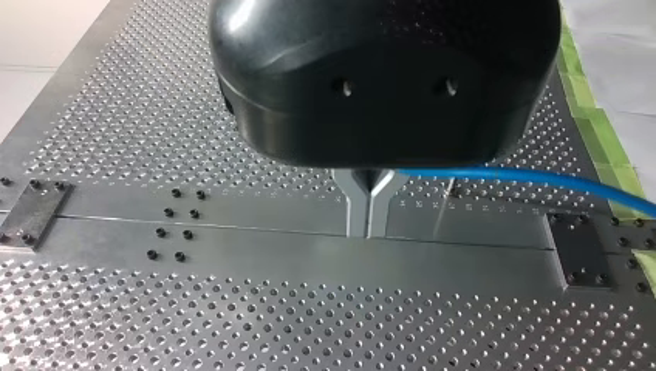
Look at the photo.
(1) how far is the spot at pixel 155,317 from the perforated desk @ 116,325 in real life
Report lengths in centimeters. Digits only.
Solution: 3.7
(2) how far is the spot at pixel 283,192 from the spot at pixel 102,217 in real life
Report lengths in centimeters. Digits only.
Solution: 21.1
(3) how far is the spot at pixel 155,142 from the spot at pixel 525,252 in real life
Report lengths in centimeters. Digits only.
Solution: 48.6
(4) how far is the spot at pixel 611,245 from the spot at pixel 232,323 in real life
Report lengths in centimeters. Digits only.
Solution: 43.1
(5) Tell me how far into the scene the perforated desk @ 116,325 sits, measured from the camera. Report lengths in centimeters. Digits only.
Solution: 46.5
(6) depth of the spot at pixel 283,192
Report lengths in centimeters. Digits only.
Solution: 58.1
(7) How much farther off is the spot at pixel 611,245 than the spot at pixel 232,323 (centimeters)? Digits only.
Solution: 7.5
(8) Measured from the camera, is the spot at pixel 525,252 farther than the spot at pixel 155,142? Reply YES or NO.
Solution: NO
